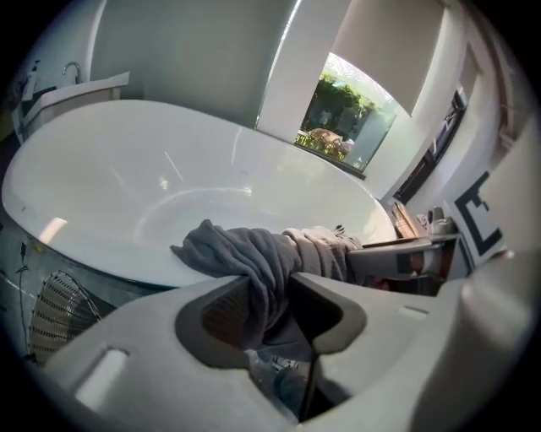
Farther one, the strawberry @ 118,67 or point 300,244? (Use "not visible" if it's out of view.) not visible
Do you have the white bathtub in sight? Yes
